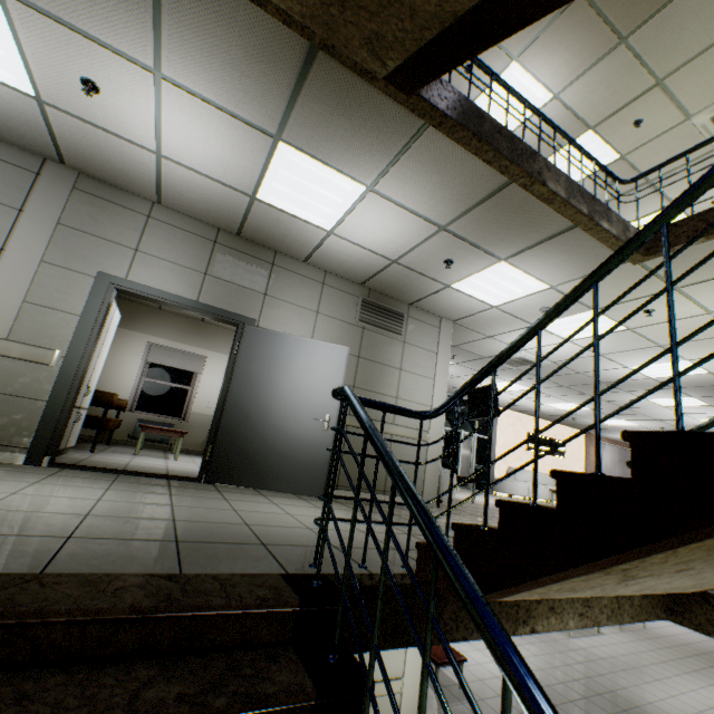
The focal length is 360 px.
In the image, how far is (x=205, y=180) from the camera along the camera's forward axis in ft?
13.1

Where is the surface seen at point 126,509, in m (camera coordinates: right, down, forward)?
(-1.63, 1.08, 2.52)

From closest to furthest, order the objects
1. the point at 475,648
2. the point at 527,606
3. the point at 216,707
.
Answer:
the point at 216,707 → the point at 527,606 → the point at 475,648

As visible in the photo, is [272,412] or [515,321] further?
[515,321]

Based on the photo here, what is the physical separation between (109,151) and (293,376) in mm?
3190

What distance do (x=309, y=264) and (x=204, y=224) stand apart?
1.54 metres

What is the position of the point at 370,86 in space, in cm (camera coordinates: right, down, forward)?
(11, -204, 270)

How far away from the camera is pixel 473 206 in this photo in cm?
376

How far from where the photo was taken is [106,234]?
4277 mm

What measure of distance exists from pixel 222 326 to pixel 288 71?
7.51 meters

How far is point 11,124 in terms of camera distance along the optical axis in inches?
144

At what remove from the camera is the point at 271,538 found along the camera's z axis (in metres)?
2.39

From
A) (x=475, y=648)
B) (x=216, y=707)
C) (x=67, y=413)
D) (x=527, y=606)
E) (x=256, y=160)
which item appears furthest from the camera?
(x=475, y=648)

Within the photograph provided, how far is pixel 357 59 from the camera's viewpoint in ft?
7.98

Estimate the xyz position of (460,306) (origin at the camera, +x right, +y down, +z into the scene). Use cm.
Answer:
(175, -86, 604)

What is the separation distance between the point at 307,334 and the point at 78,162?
3310mm

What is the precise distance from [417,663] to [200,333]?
8.22 m

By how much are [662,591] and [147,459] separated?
6.64m

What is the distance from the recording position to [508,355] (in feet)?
6.77

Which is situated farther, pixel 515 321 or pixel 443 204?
pixel 515 321

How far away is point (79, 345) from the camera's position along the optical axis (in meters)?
3.96

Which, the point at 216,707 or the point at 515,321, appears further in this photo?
the point at 515,321

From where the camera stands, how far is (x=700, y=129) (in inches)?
237
